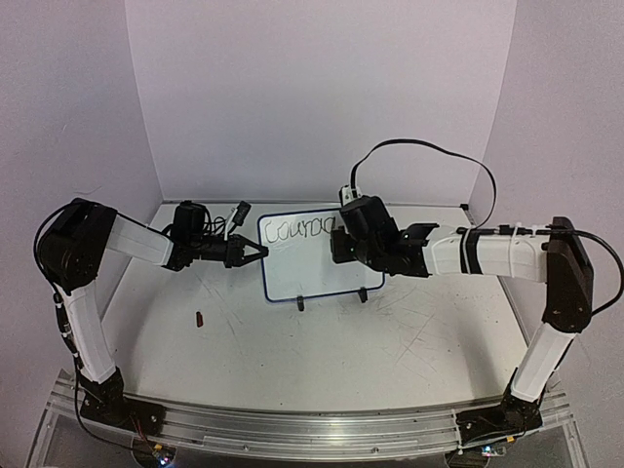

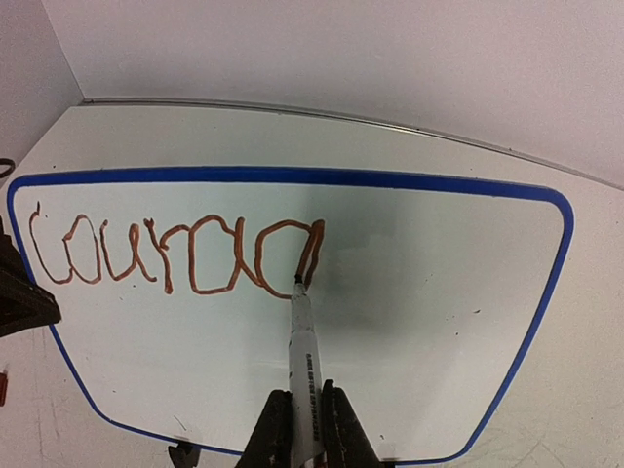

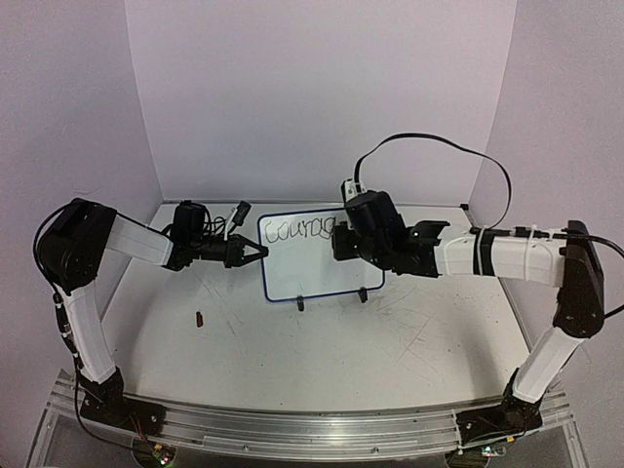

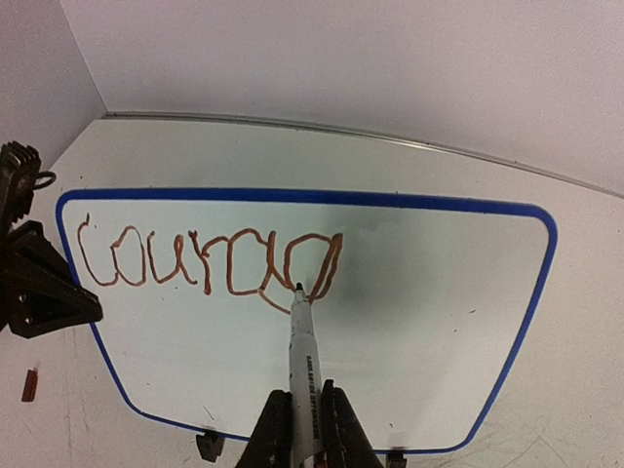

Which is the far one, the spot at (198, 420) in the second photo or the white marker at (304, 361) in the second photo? spot at (198, 420) in the second photo
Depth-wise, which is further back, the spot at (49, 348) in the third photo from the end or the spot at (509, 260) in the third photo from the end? spot at (49, 348) in the third photo from the end
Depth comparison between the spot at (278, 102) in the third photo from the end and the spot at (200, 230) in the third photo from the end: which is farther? spot at (278, 102) in the third photo from the end
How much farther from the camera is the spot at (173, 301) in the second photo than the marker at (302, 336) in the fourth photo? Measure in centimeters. 4.2
